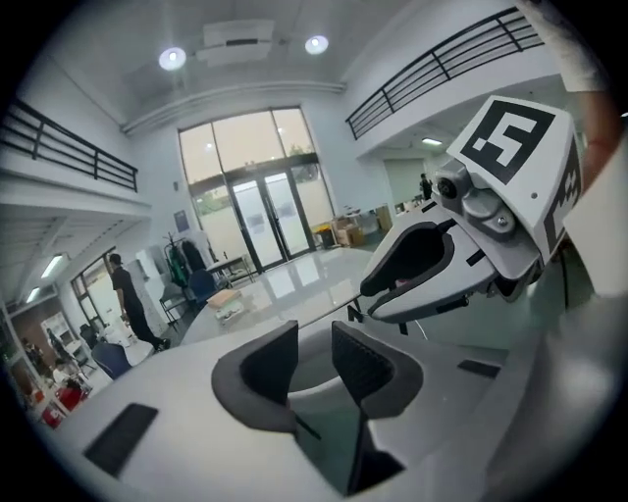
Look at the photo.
Seen from the camera, of point (375, 225) and point (200, 330) the further one is point (375, 225).
Seen from the camera, of point (183, 250) and point (315, 230) the further one is point (315, 230).
Seen from the camera, of point (451, 275) and point (350, 132) the further one is point (350, 132).
The distance between the lens and point (339, 220) is 399 cm.
Point (451, 275) and point (339, 220) are 403 cm apart.
The segment joining point (315, 230) and point (183, 250) has a length of 327 cm.
